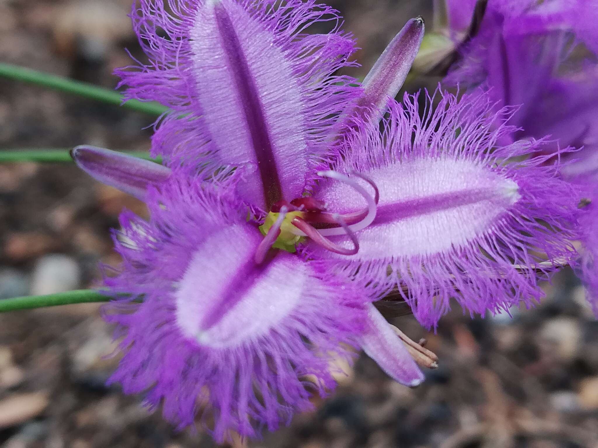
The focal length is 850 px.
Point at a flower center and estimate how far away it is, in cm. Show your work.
Pixel: (316, 211)
Opposite edges: (257, 247), (377, 202)
Size in the image = √((377 - 257)² + (247 - 202)²) = 128 px
True size ≈ 1.0 cm
Depth = focal length × true size / size in the image = 850 × 1.0 / 128 = 6.6 cm
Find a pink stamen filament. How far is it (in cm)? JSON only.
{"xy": [349, 218], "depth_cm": 6.6}
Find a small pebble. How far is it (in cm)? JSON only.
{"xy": [55, 275], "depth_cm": 12.4}
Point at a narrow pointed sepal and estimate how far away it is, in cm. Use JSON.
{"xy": [392, 68], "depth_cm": 6.5}
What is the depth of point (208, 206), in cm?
6.3
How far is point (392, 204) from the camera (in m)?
0.066
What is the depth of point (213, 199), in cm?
6.4
